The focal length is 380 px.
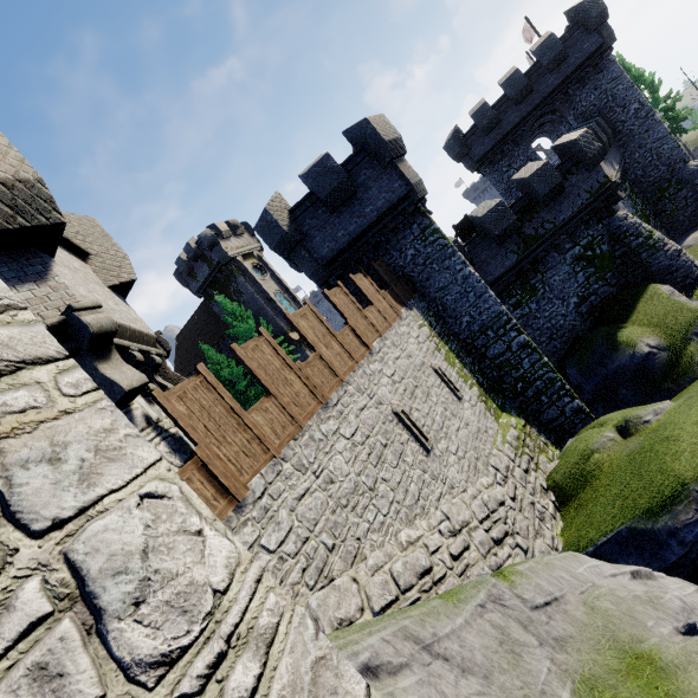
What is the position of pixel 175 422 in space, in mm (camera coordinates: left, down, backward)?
(2771, 1184, -6067)

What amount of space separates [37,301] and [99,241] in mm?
3878

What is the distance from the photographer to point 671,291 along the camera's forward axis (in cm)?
1819

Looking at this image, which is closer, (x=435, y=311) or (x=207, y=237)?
(x=435, y=311)

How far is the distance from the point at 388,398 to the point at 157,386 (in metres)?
5.69

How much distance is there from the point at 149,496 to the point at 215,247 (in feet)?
132

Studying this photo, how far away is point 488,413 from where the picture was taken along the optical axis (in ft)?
46.6

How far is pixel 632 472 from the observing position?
36.4 feet

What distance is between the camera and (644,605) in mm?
5607

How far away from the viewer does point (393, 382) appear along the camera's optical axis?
11.0m

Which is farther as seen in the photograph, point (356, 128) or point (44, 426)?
point (356, 128)

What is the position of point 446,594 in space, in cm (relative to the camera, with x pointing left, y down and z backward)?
(-129, 324, -500)

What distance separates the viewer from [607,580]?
6377mm

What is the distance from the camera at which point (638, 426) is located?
42.2ft

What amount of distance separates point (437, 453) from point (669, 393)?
1230 centimetres

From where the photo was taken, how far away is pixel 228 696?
53.4 inches

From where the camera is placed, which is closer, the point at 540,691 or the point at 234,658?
the point at 234,658

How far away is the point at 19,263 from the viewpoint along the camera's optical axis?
5.34m

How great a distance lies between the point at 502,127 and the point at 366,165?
61.3 ft

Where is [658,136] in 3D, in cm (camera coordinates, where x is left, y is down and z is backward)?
(-2050, -1406, -2497)

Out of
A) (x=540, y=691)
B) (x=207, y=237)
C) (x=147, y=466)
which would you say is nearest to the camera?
(x=147, y=466)

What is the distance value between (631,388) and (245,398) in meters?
30.9

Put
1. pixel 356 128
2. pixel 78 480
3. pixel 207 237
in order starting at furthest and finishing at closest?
pixel 207 237 > pixel 356 128 > pixel 78 480
